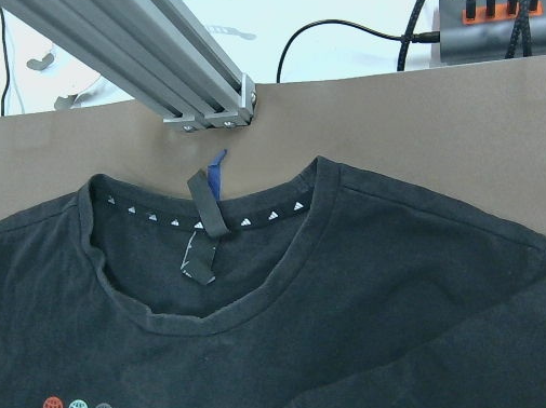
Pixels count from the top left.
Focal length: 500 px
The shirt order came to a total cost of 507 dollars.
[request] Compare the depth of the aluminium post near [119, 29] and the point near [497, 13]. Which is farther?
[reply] The point near [497, 13].
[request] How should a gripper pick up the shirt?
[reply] Gently pinch a fold of fabric.
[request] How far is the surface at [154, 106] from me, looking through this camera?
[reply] 33.9cm.
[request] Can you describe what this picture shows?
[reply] A dark shirt lies on a brown surface with strips of dark and blue material at its collar, while a metal beam and some black cables are visible behind it.
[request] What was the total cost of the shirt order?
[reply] 507 dollars
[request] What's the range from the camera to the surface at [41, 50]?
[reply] 58.8cm.
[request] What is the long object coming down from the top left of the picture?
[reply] It is a grooved, silver-grey metal beam.
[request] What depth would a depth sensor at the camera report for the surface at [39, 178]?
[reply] 42.0cm.
